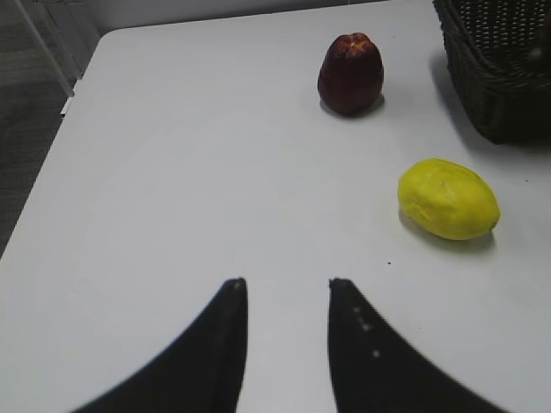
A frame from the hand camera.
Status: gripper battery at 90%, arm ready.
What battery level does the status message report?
90%
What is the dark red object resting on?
The dark red object is resting on the white tabletop.
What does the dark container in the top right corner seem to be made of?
Black woven material or plastic
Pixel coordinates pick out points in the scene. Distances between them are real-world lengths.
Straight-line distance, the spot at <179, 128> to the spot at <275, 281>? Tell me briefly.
About 0.220m apart.
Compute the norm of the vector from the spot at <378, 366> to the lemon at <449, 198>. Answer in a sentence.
I'd say 0.277m.
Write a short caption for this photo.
A robot gripper reaches over a white table with two fruit-like objects and a dark basket on it.
